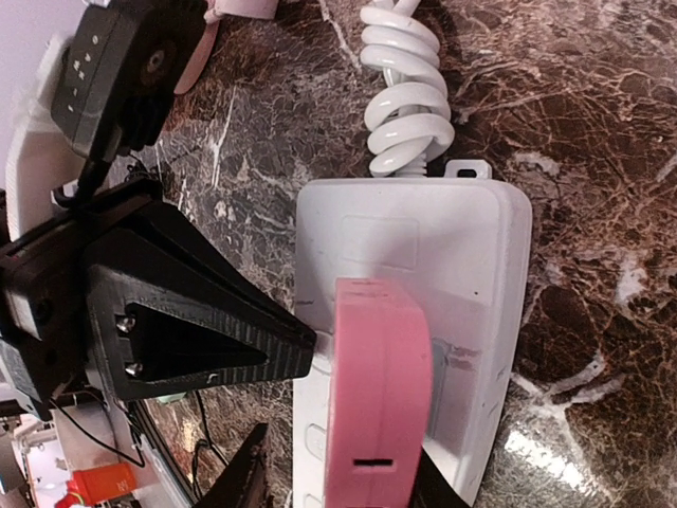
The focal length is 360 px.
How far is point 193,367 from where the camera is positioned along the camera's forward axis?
120mm

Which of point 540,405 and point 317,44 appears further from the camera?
point 317,44

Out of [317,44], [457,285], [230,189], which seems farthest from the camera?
[230,189]

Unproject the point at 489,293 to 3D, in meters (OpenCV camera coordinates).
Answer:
(0.040, 0.010, 0.085)

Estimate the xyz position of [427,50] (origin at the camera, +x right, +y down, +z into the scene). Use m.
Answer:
(0.032, -0.066, 0.101)

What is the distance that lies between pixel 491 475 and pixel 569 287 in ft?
0.254

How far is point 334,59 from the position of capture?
0.506ft

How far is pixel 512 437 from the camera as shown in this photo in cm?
10.7

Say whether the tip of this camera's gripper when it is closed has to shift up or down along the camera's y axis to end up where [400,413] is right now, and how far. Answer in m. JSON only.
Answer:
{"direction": "up", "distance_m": 0.023}

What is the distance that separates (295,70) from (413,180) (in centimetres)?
11.4

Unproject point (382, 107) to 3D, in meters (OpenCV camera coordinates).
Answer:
(0.016, -0.044, 0.101)

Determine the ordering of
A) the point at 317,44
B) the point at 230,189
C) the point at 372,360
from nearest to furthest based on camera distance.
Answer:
the point at 372,360
the point at 317,44
the point at 230,189

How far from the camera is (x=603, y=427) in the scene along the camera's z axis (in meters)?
0.084

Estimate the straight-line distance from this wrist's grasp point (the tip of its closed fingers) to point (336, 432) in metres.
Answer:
0.037

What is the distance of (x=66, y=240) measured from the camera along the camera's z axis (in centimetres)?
9.2

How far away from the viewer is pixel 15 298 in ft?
0.236

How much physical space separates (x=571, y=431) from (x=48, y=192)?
0.193 meters

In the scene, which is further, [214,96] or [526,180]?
[214,96]

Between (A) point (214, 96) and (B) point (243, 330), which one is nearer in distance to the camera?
(B) point (243, 330)

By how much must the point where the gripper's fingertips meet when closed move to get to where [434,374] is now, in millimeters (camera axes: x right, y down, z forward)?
(29, -18, 2)

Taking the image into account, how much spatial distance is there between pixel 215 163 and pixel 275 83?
0.253 ft

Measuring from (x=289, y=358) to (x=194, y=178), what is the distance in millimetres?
193

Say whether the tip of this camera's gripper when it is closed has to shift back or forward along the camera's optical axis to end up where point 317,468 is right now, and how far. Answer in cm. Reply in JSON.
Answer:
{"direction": "forward", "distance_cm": 4.2}

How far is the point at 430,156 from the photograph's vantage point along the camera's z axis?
11.6cm

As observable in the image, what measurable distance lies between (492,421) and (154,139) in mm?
144

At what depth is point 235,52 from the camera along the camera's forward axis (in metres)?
0.215

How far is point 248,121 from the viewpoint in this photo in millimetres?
205
